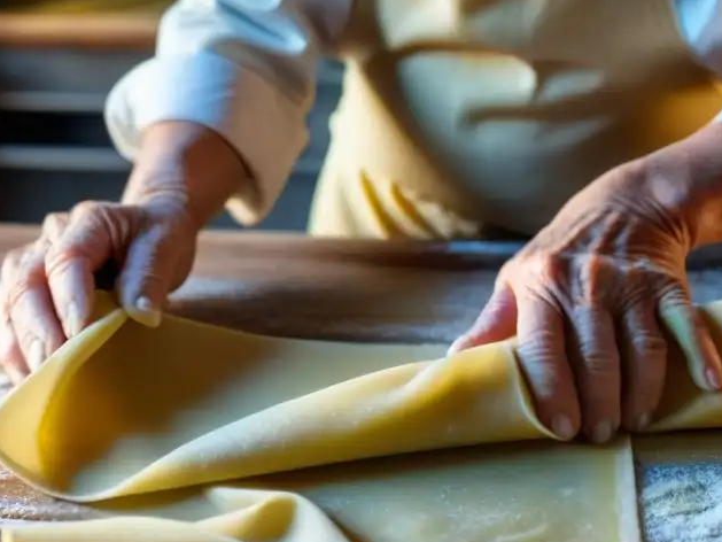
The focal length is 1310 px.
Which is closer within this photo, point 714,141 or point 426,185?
point 714,141

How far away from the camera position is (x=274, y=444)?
82 cm

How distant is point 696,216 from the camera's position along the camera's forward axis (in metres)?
1.04

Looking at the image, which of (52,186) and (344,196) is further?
(52,186)

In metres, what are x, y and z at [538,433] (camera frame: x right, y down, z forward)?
(0.12, 0.11, 0.86)

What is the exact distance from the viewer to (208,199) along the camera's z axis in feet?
3.81

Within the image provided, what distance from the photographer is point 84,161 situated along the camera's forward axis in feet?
8.22

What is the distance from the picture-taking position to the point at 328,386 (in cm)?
94

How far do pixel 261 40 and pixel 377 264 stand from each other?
249 millimetres

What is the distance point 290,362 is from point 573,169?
1.53ft

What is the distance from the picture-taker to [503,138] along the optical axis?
131cm

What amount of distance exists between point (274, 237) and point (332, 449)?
1.55ft

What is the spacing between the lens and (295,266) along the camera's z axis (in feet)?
3.93

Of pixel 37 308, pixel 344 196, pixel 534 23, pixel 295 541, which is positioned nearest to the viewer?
pixel 295 541

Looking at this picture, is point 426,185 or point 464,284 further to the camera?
point 426,185

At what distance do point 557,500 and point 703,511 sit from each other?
0.29 ft

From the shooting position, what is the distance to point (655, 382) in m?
0.89

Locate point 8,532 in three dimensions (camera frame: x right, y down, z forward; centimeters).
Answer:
(-19, 14, 72)

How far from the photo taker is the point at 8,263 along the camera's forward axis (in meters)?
1.06

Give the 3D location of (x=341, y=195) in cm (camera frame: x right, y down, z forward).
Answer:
(-2, -9, 154)

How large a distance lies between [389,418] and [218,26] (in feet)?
1.77

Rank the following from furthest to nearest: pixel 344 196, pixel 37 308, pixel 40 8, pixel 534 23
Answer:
pixel 40 8 → pixel 344 196 → pixel 534 23 → pixel 37 308

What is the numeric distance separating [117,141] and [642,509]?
713 millimetres
